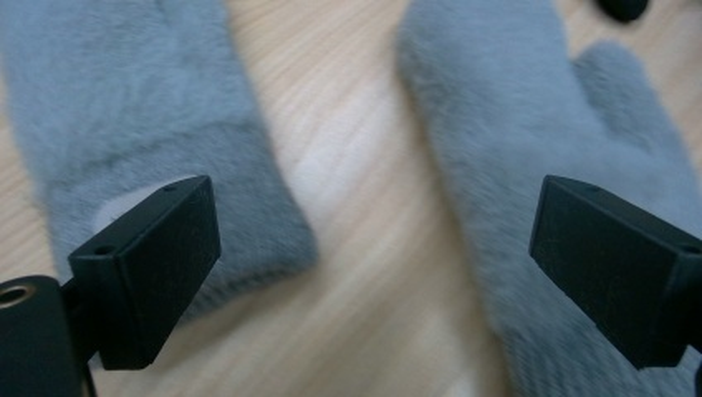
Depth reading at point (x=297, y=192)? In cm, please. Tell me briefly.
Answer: The image puts point (x=297, y=192) at a depth of 15.7 centimetres.
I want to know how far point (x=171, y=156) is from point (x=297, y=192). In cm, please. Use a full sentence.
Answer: The direct distance between point (x=171, y=156) and point (x=297, y=192) works out to 5.1 centimetres.
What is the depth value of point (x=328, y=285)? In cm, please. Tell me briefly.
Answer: Along the camera's viewing axis, point (x=328, y=285) is 14.2 centimetres out.
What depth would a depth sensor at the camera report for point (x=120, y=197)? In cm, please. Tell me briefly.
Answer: Point (x=120, y=197) is at a depth of 11.9 centimetres.
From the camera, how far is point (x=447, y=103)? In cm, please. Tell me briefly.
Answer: Point (x=447, y=103) is at a depth of 15.7 centimetres.
